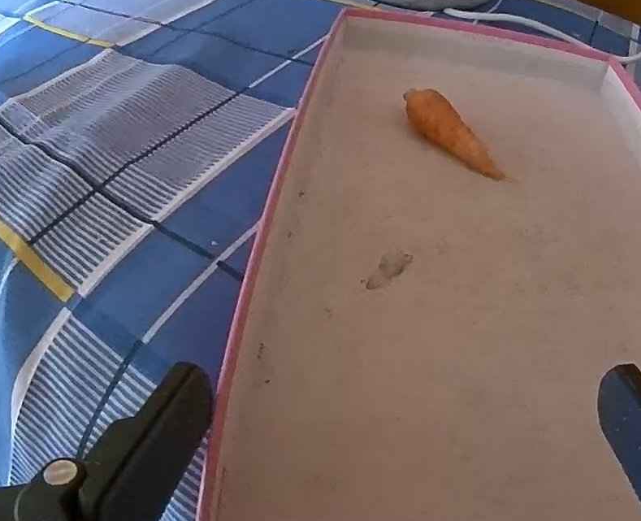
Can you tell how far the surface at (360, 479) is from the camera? The surface at (360, 479) sits about 138 millimeters away.
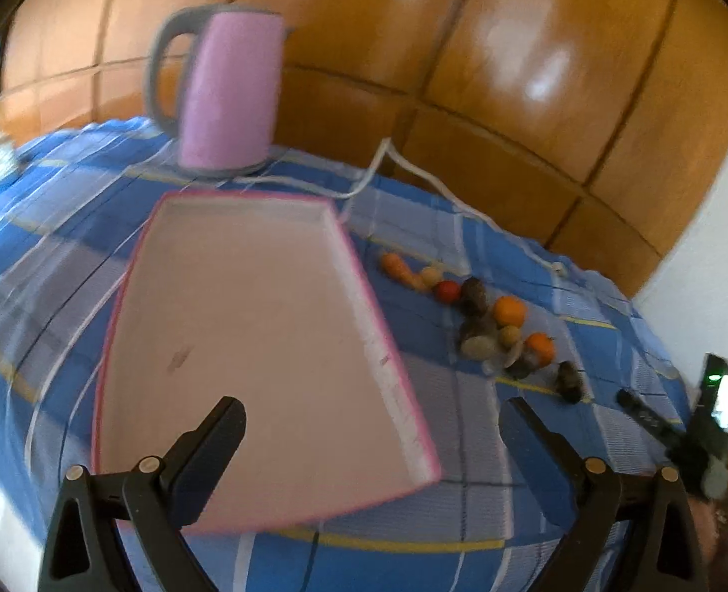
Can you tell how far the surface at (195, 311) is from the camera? The surface at (195, 311) sits about 211 millimeters away.
